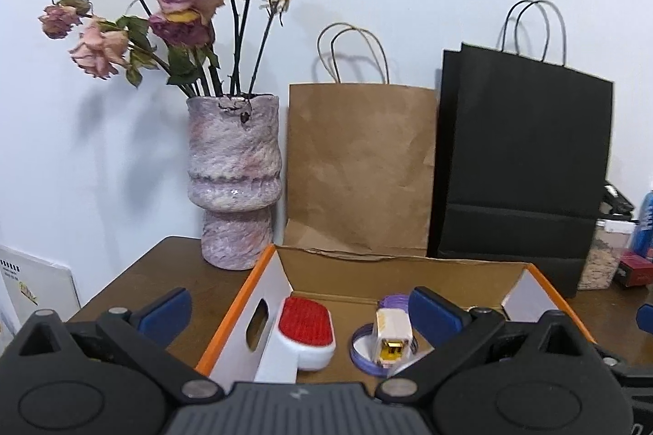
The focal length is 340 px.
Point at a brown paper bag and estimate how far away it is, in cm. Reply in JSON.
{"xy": [359, 143], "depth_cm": 44.2}
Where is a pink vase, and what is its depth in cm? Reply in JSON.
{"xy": [235, 163], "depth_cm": 41.3}
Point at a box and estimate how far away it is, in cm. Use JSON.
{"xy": [349, 283], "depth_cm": 40.5}
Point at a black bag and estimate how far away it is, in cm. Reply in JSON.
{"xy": [524, 128], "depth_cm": 35.2}
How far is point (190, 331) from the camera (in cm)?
34.3
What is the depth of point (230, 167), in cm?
41.2
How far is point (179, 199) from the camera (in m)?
0.587
